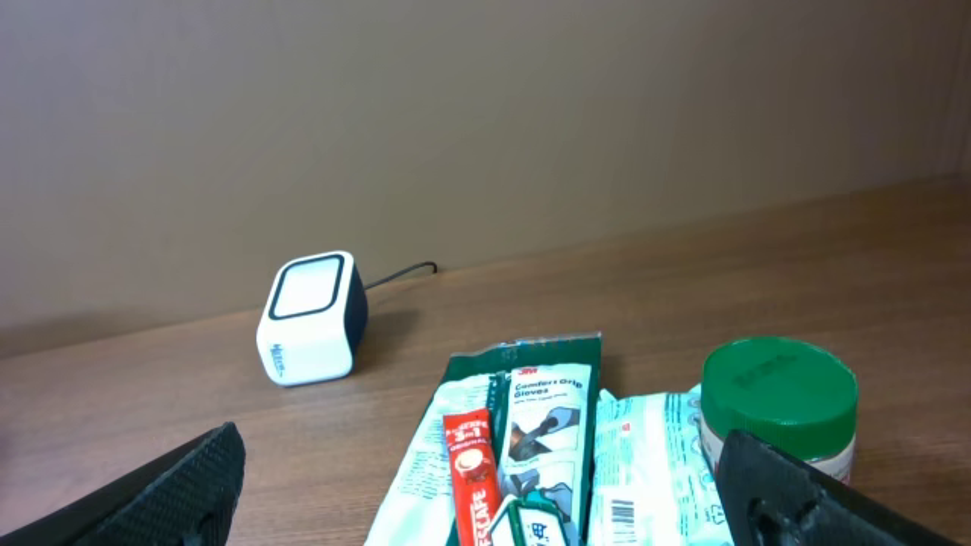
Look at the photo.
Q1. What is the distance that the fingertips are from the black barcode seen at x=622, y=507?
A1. 203 millimetres

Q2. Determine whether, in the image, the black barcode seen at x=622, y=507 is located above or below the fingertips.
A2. below

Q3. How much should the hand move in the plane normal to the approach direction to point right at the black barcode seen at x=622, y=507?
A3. 75 millimetres right / 151 millimetres down

